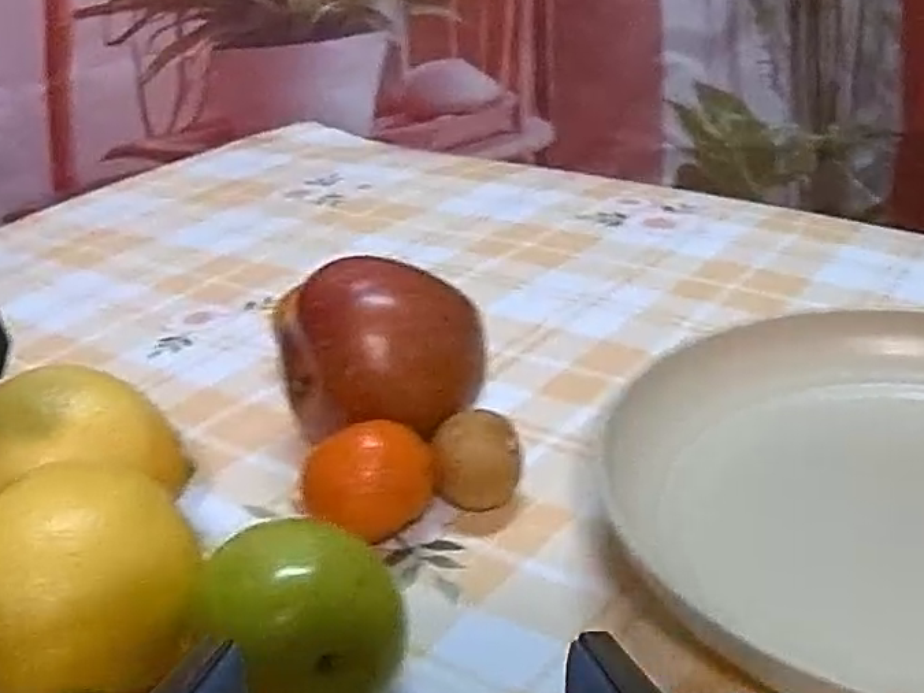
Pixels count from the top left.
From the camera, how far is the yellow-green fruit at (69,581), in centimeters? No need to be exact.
about 20 centimeters
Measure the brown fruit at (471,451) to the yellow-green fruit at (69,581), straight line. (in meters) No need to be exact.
about 0.12 meters
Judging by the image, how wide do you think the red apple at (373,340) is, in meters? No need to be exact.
about 0.06 meters
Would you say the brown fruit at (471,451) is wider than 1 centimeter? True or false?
true
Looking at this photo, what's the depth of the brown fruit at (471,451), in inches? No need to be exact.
about 11 inches
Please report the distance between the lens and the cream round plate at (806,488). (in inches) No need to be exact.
about 11 inches
